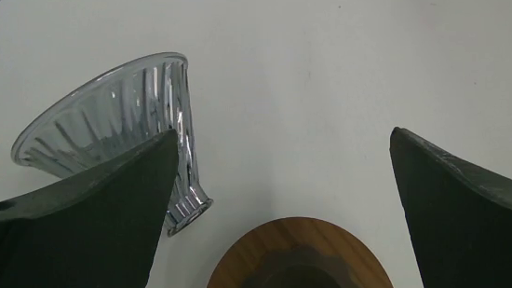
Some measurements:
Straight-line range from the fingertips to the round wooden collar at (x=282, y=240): 8.1 cm.
